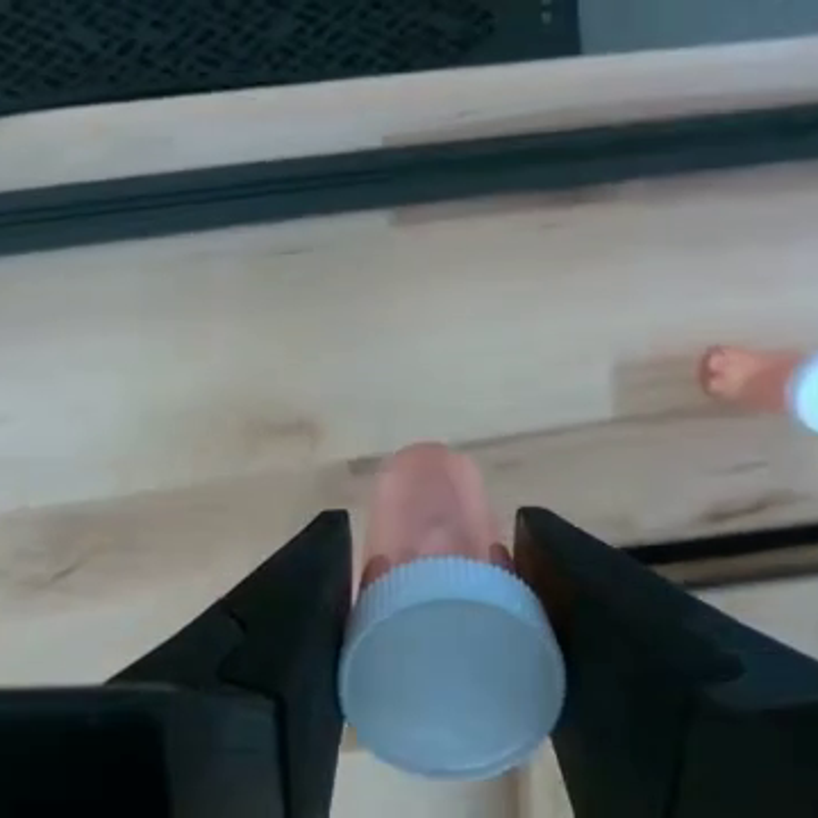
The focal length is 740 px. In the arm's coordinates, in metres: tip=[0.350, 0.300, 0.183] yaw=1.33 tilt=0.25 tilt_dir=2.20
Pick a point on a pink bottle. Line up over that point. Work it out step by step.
Pink bottle: at (430, 523)
Going straight down, the gripper lands at: (431, 544)
Error right in the picture ≈ -0.003 m
Error up in the picture ≈ 0.007 m
Picture right, in the arm's axes = (cos(yaw), sin(yaw)) = (cos(1.33), sin(1.33)) = (0.238, 0.971)
Picture up, in the arm's axes = (-sin(yaw), cos(yaw)) = (-0.971, 0.238)
Move = error right * picture right + error up * picture up = -0.003 * (0.238, 0.971) + 0.007 * (-0.971, 0.238) = (-0.008, -0.001) m
New position = tip + move = (0.350, 0.300) + (-0.008, -0.001) = (0.342, 0.299) m
Distance to move = sqrt((-0.008)^2 + (-0.001)^2) = 0.008 m
Lined up before the move (within 0.02 m)? 0.008 < 0.02, so yes
